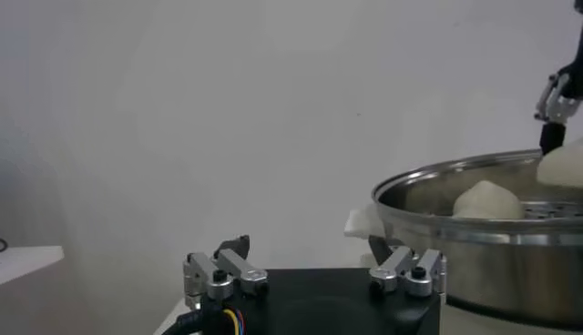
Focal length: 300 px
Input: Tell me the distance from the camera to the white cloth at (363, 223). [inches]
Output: 12.6
